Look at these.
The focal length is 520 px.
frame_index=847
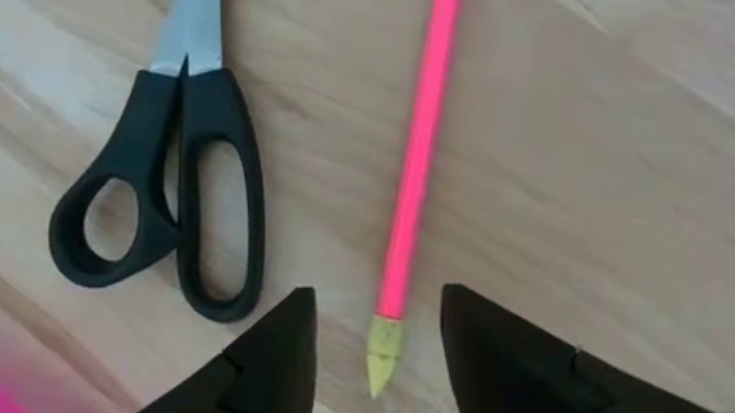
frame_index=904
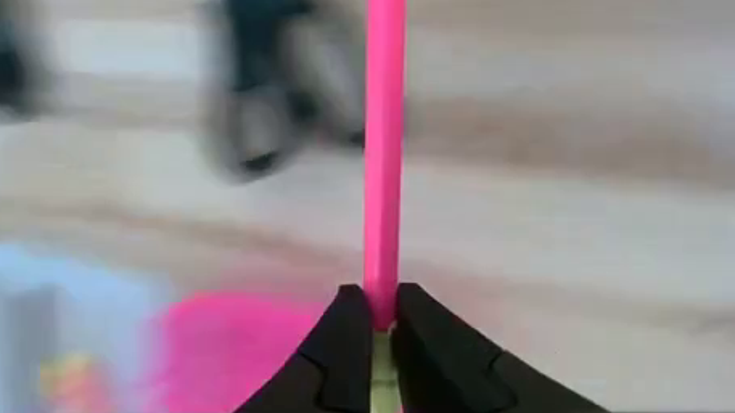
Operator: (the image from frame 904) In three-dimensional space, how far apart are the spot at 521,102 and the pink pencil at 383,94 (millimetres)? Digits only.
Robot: 102
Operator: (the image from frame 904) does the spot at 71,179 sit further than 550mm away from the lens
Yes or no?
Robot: no
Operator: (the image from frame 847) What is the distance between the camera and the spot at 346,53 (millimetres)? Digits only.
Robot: 153
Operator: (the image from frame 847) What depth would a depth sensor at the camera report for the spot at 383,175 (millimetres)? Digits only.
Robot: 155
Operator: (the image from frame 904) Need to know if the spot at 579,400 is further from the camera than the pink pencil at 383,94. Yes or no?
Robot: no
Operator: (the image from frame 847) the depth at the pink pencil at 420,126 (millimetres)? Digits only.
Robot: 151
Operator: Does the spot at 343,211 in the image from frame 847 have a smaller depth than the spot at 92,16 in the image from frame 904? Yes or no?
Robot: yes
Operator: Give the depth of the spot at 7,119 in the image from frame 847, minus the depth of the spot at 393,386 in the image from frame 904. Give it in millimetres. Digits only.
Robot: 67
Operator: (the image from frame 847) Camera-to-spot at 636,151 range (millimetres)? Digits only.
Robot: 150
